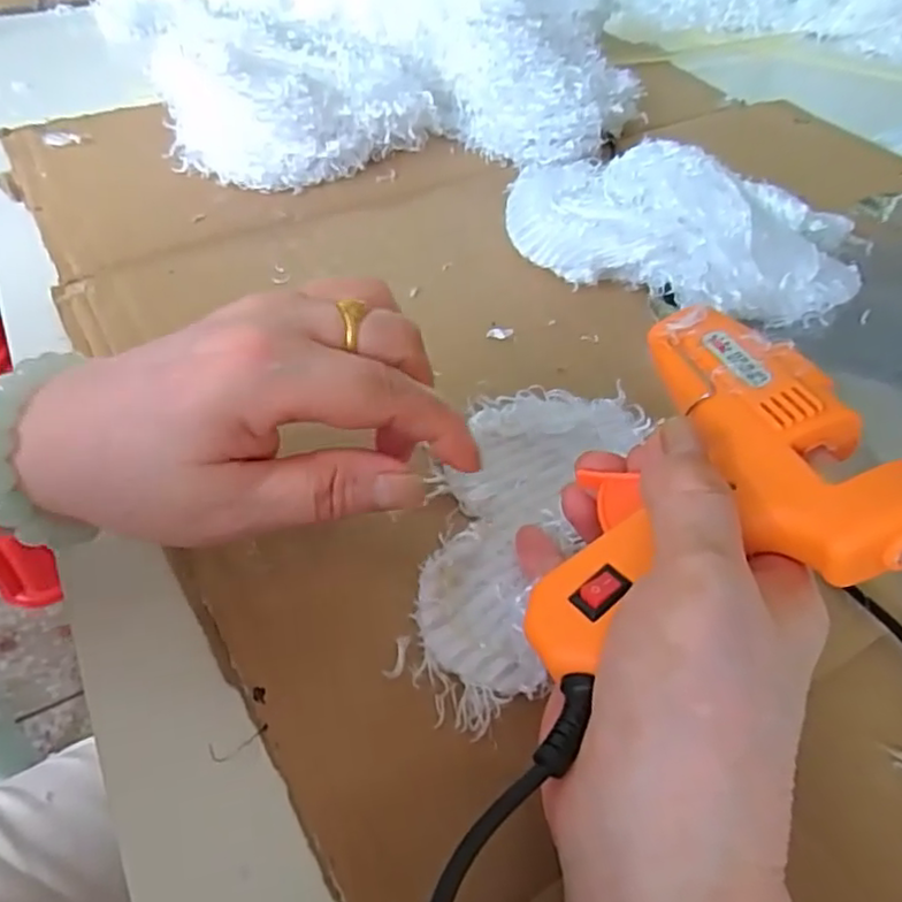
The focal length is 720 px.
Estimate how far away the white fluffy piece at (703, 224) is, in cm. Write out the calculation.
Edge pixels: (506, 197), (860, 277)
Physical size ≈ 18.8 cm
Apparent size = √((860 - 506)² + (277 - 197)²) = 363 px
Depth = focal length × physical size / apparent size = 720 × 18.8 / 363 = 37.3 cm
